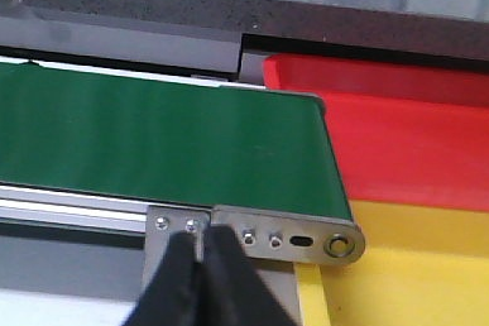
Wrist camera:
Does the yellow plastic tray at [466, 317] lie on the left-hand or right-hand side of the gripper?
Right
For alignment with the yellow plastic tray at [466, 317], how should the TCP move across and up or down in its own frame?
Right: 0.151 m; down: 0.170 m
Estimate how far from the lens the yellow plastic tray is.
0.362 m
